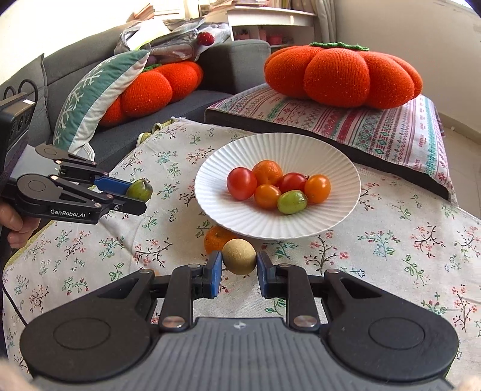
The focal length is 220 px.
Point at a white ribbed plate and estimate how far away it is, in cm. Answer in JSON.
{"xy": [340, 168], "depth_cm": 28.5}
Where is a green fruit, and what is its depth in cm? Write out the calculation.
Pixel: (140, 189)
Endpoints: (136, 199), (144, 179)
Size in the image = sqrt((144 - 136)^2 + (199 - 179)^2) = 22 px
Real size: about 2.3 cm
Distance from the camera = focal length * real size / size in the image = 220 * 2.3 / 22 = 23.0 cm
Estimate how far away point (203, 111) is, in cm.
59.1
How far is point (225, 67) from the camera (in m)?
0.60
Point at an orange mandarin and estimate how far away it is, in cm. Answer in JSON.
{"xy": [215, 238], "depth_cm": 23.4}
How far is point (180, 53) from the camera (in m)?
0.56
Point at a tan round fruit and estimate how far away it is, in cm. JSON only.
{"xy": [240, 256], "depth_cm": 13.9}
